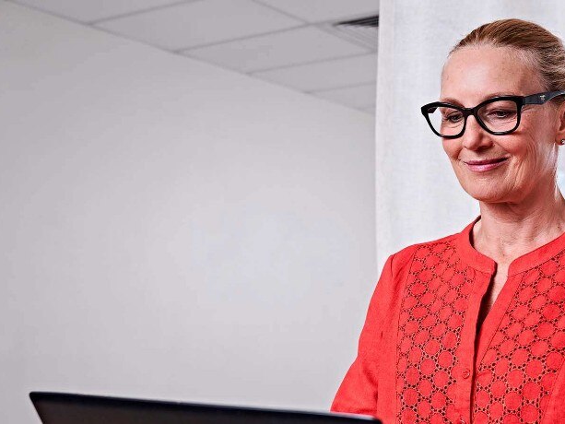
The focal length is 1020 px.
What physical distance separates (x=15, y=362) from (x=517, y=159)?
4.01 m

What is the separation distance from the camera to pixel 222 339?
20.0 ft

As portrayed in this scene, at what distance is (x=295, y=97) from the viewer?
679 cm

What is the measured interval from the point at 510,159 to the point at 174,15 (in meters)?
4.03

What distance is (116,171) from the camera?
5.42 meters

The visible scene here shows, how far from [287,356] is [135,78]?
220 cm

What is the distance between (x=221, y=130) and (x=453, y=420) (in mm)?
5100

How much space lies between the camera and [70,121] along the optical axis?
5.19 m

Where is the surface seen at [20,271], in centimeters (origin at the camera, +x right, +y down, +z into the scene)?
(-123, 28, 488)

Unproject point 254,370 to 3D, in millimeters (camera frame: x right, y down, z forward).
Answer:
(-172, 993, 6404)

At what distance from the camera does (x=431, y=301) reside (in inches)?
50.7

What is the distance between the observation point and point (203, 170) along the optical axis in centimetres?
604

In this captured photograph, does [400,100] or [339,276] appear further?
[339,276]

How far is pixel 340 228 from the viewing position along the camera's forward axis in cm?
742

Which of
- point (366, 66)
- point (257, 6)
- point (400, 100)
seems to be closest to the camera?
point (400, 100)

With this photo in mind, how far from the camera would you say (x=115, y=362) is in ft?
17.5

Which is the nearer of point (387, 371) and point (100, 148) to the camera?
point (387, 371)

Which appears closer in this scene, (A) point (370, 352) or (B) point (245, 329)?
(A) point (370, 352)

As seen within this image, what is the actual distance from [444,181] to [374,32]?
284 centimetres

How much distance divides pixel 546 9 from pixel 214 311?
155 inches

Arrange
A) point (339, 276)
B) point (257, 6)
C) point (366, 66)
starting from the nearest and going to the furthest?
point (257, 6) < point (366, 66) < point (339, 276)

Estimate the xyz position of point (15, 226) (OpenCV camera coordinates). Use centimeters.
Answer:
(-126, 7, 487)

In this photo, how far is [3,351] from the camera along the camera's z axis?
4775 millimetres
